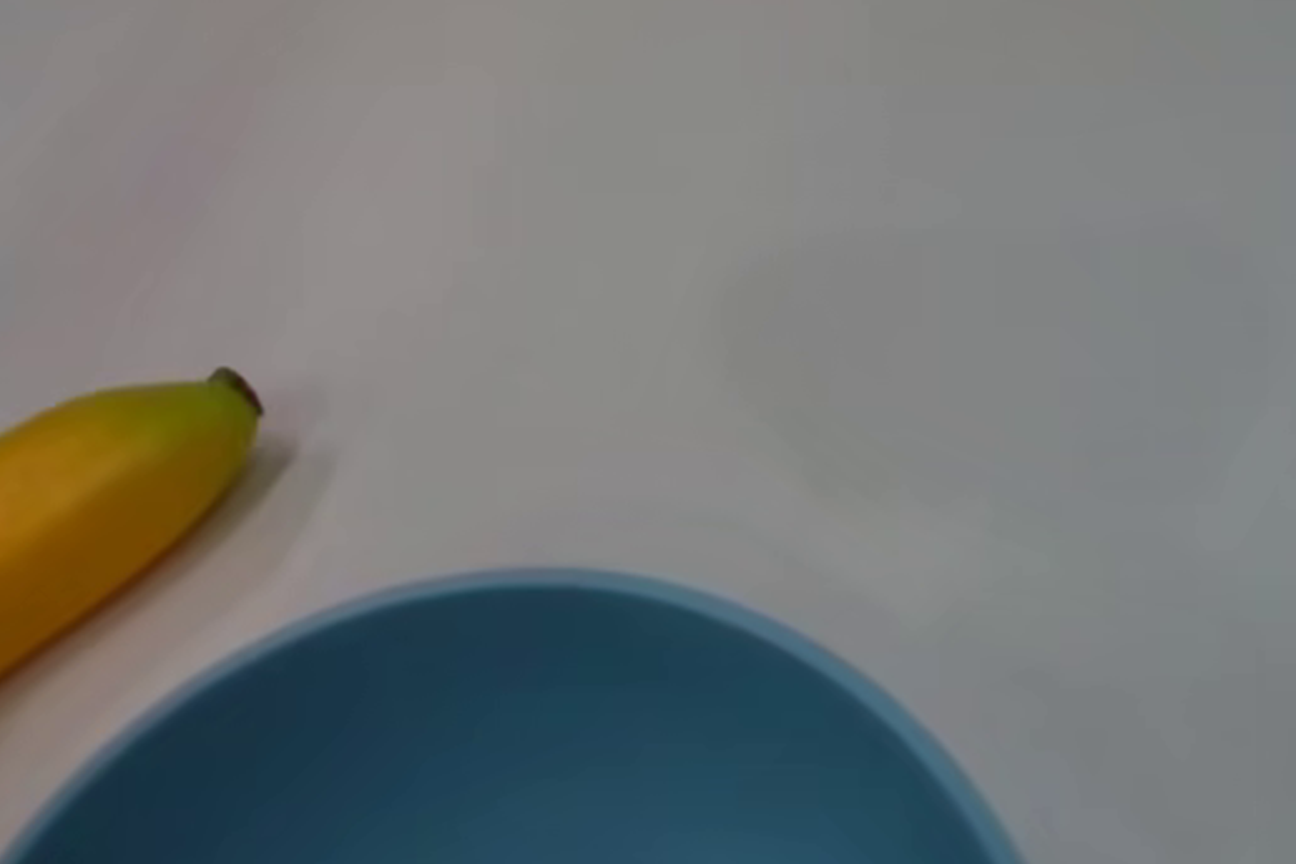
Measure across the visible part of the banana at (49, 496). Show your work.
Physical size ~ 3.7 cm
Opposite edges: (4, 435), (117, 588)
Apparent size = sqrt((117 - 4)**2 + (588 - 435)**2) = 190 px
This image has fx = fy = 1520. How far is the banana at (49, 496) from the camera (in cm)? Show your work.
Depth = focal length * physical size / apparent size = 1520 * 3.7 / 190 = 29.6 cm
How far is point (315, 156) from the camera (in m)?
0.379
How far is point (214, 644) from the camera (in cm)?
30.5
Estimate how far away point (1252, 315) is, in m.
0.290
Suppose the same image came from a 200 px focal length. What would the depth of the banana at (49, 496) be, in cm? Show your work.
Depth = focal length * physical size / apparent size = 200 * 3.7 / 190 = 3.9 cm
